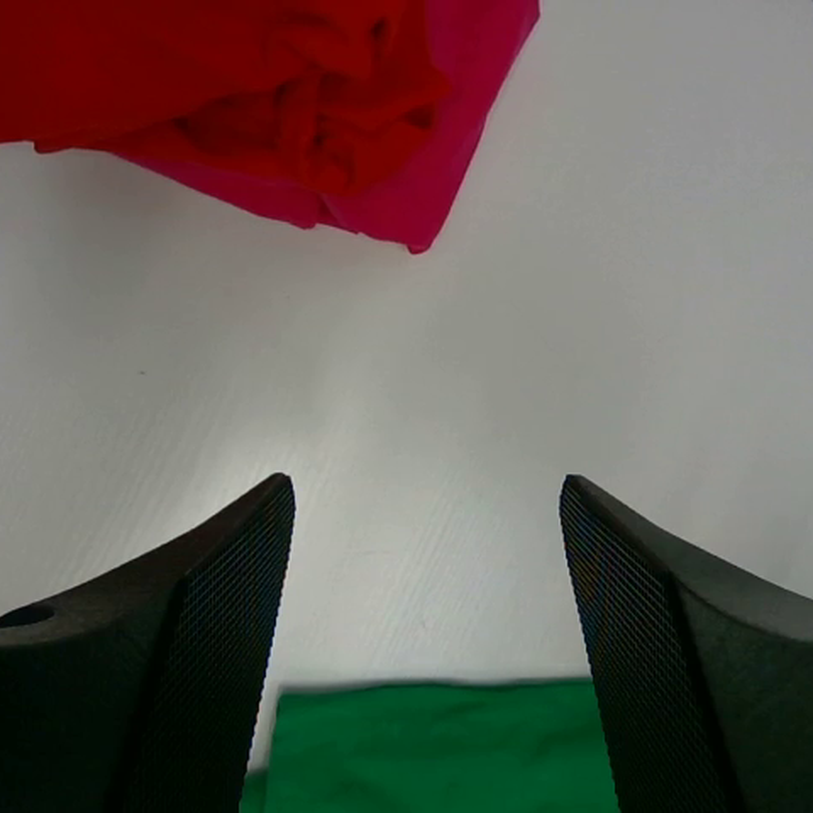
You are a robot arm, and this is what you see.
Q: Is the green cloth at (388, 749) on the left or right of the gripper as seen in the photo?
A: left
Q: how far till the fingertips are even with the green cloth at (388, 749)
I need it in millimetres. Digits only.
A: 14
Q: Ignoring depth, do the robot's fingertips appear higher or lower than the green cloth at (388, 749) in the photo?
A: higher
